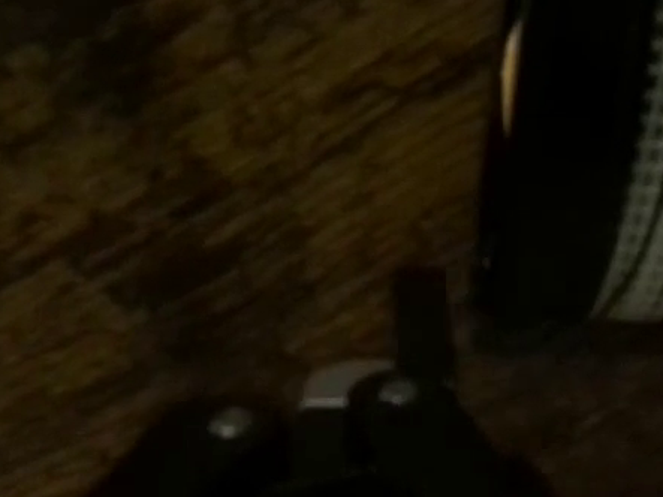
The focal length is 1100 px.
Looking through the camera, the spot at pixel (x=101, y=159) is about 169mm away.
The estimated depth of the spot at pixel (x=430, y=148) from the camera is 168mm.
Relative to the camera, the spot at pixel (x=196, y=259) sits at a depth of 175mm.
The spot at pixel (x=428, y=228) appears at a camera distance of 173mm.
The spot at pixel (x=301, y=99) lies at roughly 165mm from the camera.
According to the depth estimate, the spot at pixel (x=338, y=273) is 176mm from the camera.
